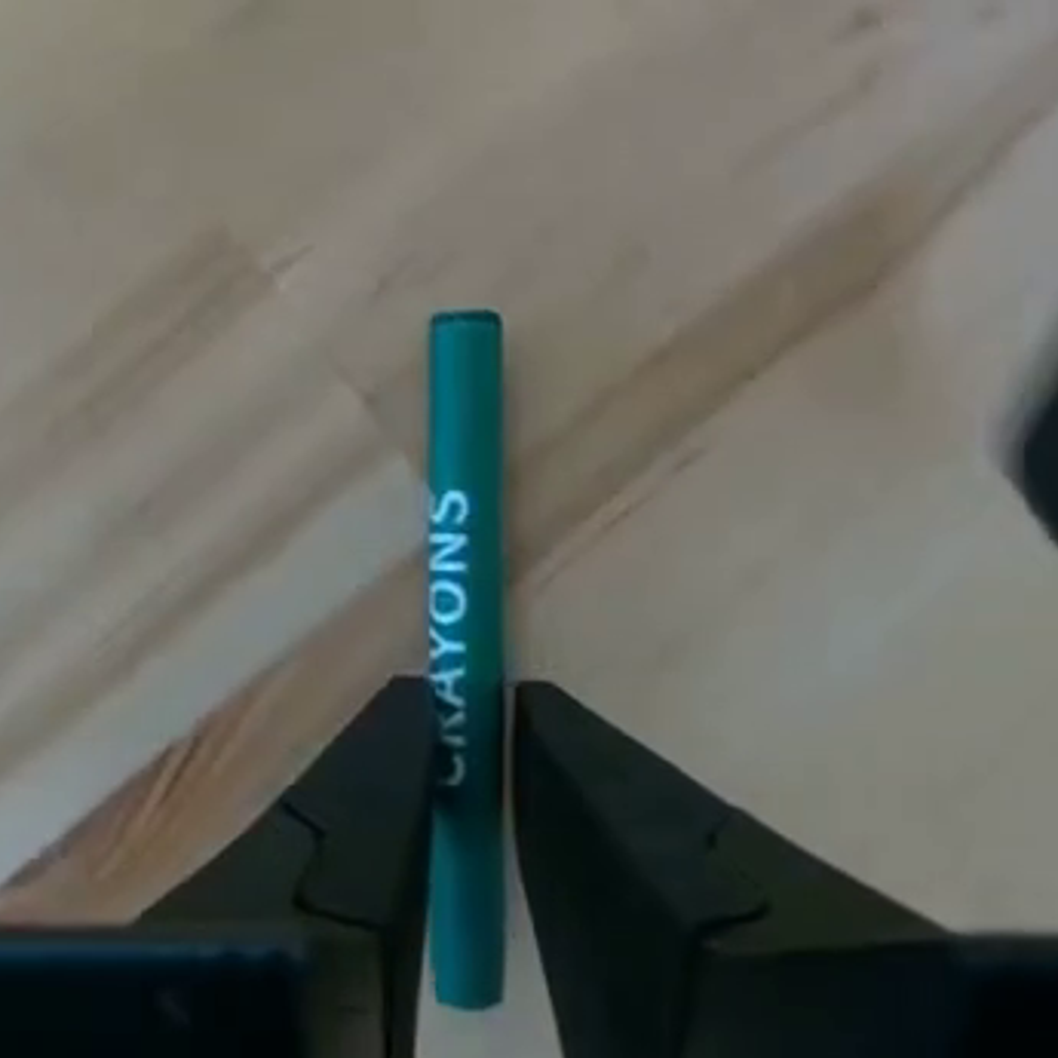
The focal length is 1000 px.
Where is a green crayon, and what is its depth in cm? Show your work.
Position in the image: (461, 553)
Edges: (466, 311), (466, 1010)
Apparent size = 1010 - 311 = 699 px
Real size ≈ 7.5 cm
Depth = focal length · real size / apparent size = 1000 · 7.5 / 699 = 10.7 cm
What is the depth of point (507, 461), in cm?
11.1
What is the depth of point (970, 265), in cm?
11.7
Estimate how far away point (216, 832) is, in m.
0.109
